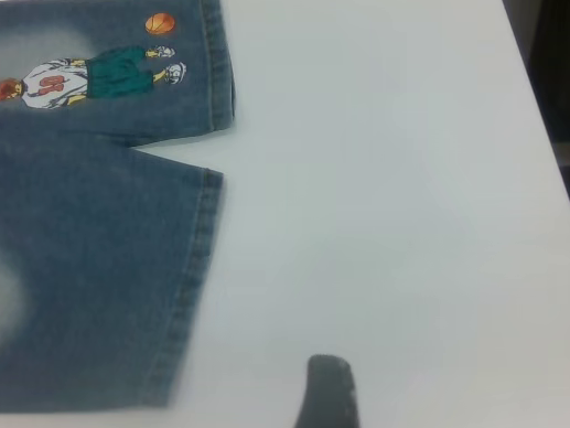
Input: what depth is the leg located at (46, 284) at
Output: 19.4 inches
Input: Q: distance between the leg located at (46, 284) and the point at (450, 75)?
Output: 14.7 inches
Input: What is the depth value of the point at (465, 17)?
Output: 24.7 inches
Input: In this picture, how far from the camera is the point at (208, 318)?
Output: 18.6 inches
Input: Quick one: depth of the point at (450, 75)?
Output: 23.1 inches
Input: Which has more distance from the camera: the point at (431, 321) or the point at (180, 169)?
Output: the point at (180, 169)
